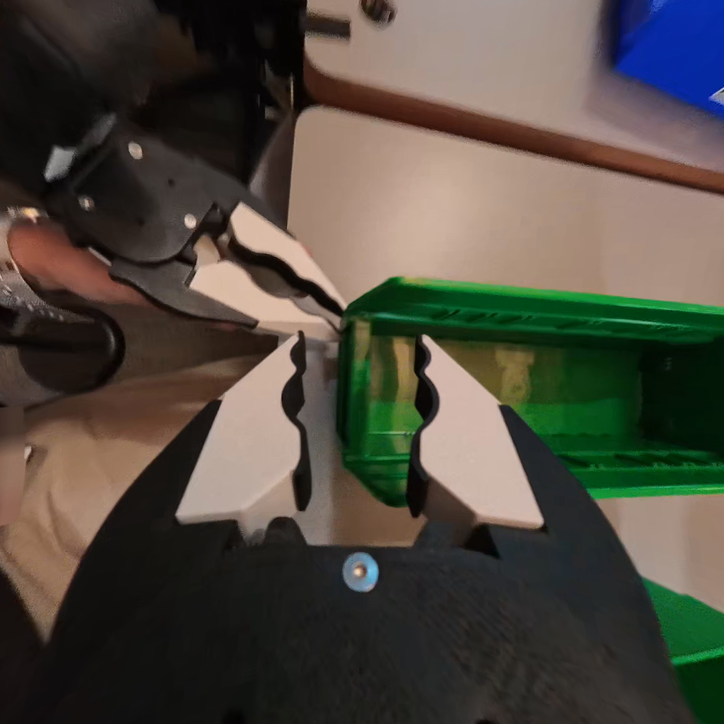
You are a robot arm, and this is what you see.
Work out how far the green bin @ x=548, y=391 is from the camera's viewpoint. roughly 270 mm
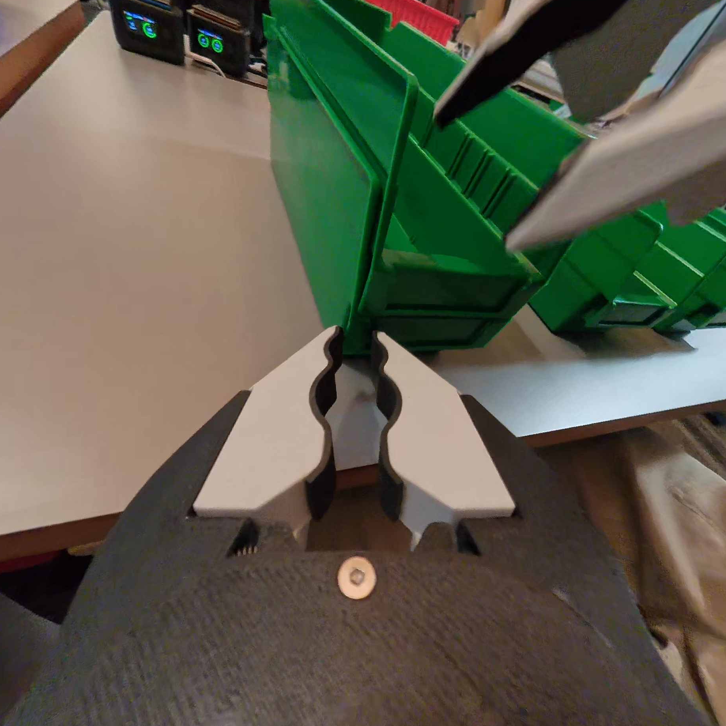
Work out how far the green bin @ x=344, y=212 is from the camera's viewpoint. roughly 135 mm
